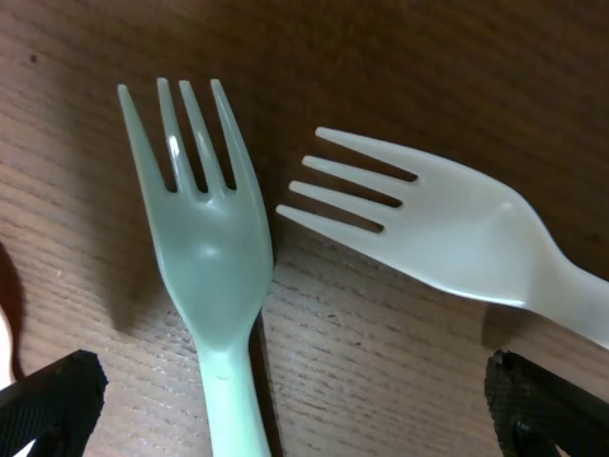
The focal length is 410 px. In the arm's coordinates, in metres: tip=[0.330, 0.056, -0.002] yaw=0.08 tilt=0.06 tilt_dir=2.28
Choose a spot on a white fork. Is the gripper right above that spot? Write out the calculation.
White fork: at (462, 239)
Where the gripper would land: (288, 344)
Gap right in the image: about 0.037 m
Gap up in the image: about 0.032 m
Image right, in the arm's axes = (cos(yaw), sin(yaw)) = (cos(0.08), sin(0.08)) = (0.997, 0.080)
Image up, in the arm's axes = (-sin(yaw), cos(yaw)) = (-0.080, 0.997)
Move = gap right * image right + gap up * image up = 0.037 * (0.997, 0.080) + 0.032 * (-0.080, 0.997) = (0.034, 0.035) m
Target = tip + move = (0.330, 0.056) + (0.034, 0.035) = (0.364, 0.091) m
Distance to move = sqrt(0.034^2 + 0.035^2) = 0.049 m
Lined up (within 0.02 m)? 0.049 >= 0.02, so no
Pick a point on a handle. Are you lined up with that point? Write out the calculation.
Handle: at (234, 414)
Where the gripper would land: (288, 344)
Gap right in the image: about -0.015 m
Gap up in the image: about -0.019 m
Image right, in the arm's axes = (cos(yaw), sin(yaw)) = (cos(0.08), sin(0.08)) = (0.997, 0.080)
Image up, in the arm's axes = (-sin(yaw), cos(yaw)) = (-0.080, 0.997)
Move = gap right * image right + gap up * image up = -0.015 * (0.997, 0.080) + (-0.019) * (-0.080, 0.997) = (-0.013, -0.020) m
Target = tip + move = (0.330, 0.056) + (-0.013, -0.020) = (0.317, 0.036) m
Distance to move = sqrt((-0.013)^2 + (-0.020)^2) = 0.024 m
Lined up (within 0.02 m)? 0.024 >= 0.02, so no
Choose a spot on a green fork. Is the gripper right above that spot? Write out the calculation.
Green fork: at (208, 224)
Where the gripper would land: (288, 344)
Gap right in the image: about -0.017 m
Gap up in the image: about 0.034 m
Image right, in the arm's axes = (cos(yaw), sin(yaw)) = (cos(0.08), sin(0.08)) = (0.997, 0.080)
Image up, in the arm's axes = (-sin(yaw), cos(yaw)) = (-0.080, 0.997)
Move = gap right * image right + gap up * image up = -0.017 * (0.997, 0.080) + 0.034 * (-0.080, 0.997) = (-0.020, 0.033) m
Target = tip + move = (0.330, 0.056) + (-0.020, 0.033) = (0.310, 0.089) m
Distance to move = sqrt((-0.020)^2 + 0.033^2) = 0.039 m
Lined up (within 0.02 m)? 0.039 >= 0.02, so no
